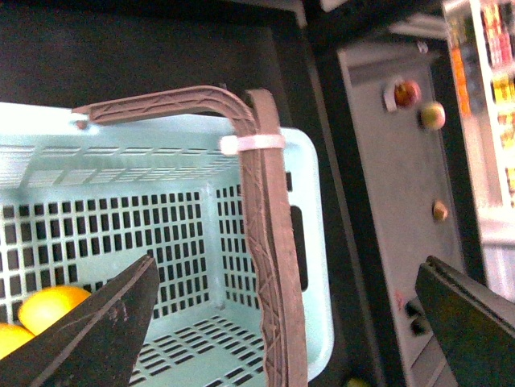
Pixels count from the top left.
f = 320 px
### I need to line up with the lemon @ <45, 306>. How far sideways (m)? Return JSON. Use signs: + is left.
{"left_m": 0.228}

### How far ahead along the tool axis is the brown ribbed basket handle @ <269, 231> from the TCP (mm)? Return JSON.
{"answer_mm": 68}

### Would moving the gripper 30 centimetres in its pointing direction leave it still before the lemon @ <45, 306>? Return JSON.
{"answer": false}

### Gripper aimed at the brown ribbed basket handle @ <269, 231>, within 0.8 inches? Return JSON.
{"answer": false}

